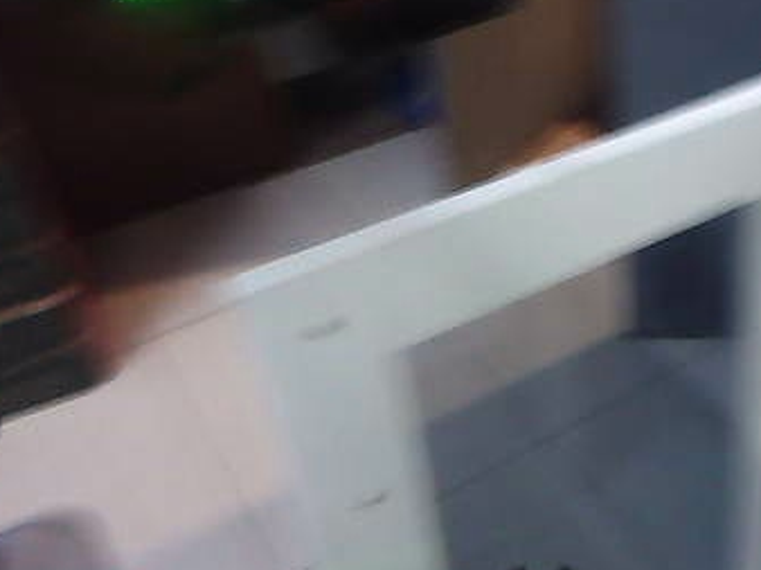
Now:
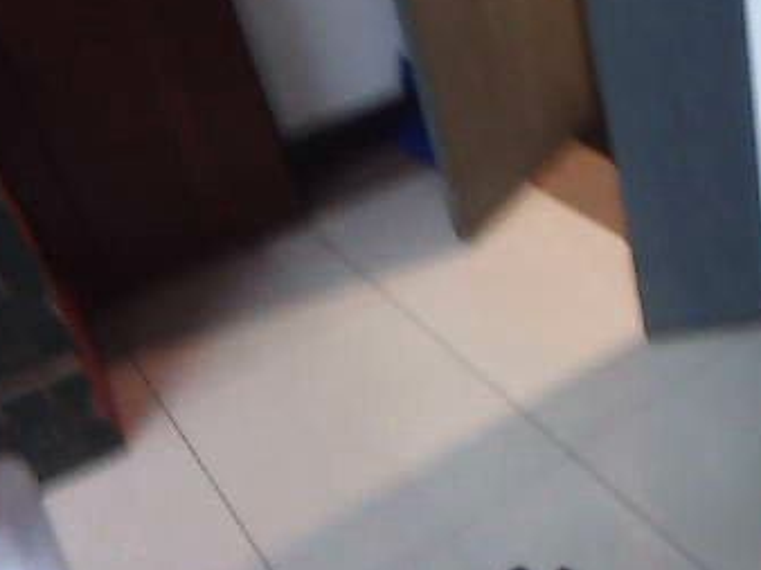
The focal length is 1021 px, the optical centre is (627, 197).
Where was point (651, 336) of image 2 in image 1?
[637, 328]
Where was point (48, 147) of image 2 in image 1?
[55, 63]
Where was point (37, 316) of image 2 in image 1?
[36, 243]
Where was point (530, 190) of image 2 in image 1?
[529, 157]
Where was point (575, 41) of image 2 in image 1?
[591, 13]
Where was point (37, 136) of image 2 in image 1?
[45, 51]
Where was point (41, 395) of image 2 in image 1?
[33, 319]
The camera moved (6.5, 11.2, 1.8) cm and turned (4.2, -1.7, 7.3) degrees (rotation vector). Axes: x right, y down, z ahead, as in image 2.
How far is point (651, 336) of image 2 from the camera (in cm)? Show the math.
Same point in image 1: (637, 328)
Lens distortion: small
Without the rotation = (637, 328) rotated by (-4.2, 1.7, -7.3) degrees = (689, 401)
Disparity in y = 401 − 336 = 65 px
Pixels from centre = 401 − 197 = 204 px
Depth = (focal length × move down − pixels from centre × move ahead) / disparity = (1021 × 11.2 − 204 × 1.8) / 65 = (11435.2 − 367.2) / 65 = 11068 / 65 = 170.3 cm
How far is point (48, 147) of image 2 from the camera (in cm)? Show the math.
Same point in image 1: (55, 63)
Lens distortion: small
Without the rotation = (55, 63) rotated by (-4.2, 1.7, -7.3) degrees = (89, 210)
Disparity in y = 210 − 147 = 63 px
Pixels from centre = 210 − 197 = 13 px
Depth = (focal length × move down − pixels from centre × move ahead) / disparity = (1021 × 11.2 − 13 × 1.8) / 63 = (11435.2 − 23.4) / 63 = 11411.8 / 63 = 181.1 cm
